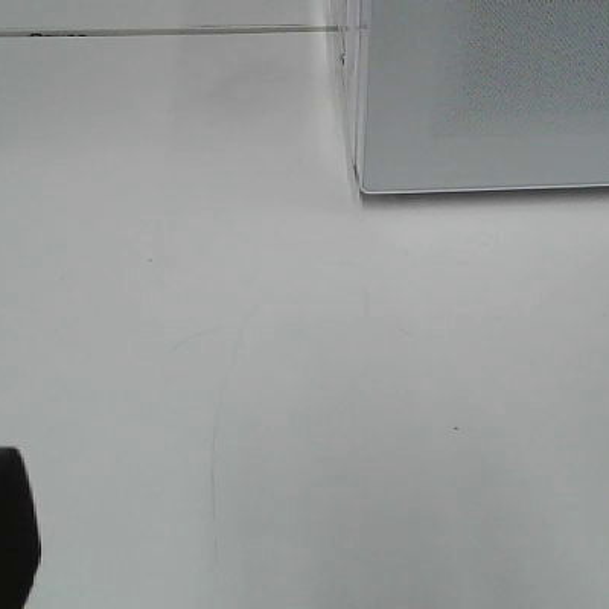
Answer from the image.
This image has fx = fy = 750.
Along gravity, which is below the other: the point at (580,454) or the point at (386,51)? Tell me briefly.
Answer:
It's the point at (580,454).
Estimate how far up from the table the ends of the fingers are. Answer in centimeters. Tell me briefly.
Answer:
The drop is 24.4 centimeters.
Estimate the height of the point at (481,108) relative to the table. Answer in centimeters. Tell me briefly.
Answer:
Its height is 7.6 centimeters.
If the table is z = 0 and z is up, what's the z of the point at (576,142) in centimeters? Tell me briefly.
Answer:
It's 4.7 centimeters up.
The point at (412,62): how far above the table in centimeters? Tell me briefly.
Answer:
Its height is 11.0 centimeters.
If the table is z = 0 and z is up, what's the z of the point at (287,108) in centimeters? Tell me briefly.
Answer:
It's 0.0 centimeters up.
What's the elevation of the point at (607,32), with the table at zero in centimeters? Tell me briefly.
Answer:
Its height is 12.4 centimeters.
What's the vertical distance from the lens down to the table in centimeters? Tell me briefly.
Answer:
It's 35.7 centimeters up.
